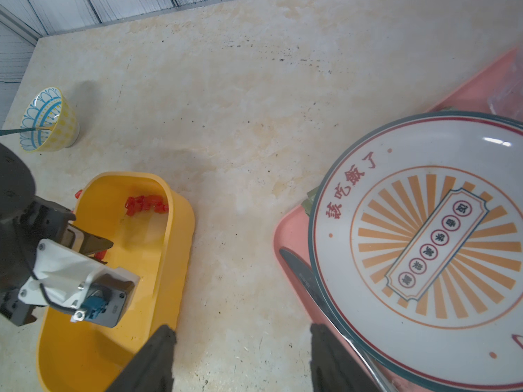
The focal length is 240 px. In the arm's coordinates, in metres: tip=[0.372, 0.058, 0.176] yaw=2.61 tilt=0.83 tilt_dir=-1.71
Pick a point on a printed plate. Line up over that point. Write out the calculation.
Printed plate: at (439, 249)
Where the gripper would land: (305, 293)
Error right in the image ≈ 0.115 m
Error up in the image ≈ 0.039 m
Image right, in the arm's axes = (cos(yaw), sin(yaw)) = (cos(2.61), sin(2.61)) = (-0.862, 0.507)
Image up, in the arm's axes = (-sin(yaw), cos(yaw)) = (-0.507, -0.862)
Move = error right × image right + error up × image up = 0.115 × (-0.862, 0.507) + 0.039 × (-0.507, -0.862) = (-0.119, 0.025) m
Goal = tip + move = (0.372, 0.058) + (-0.119, 0.025) = (0.253, 0.083) m
Distance to move = √((-0.119)² + 0.025²) = 0.122 m
Lined up already (within 0.02 m)? 0.122 ≥ 0.02, so no
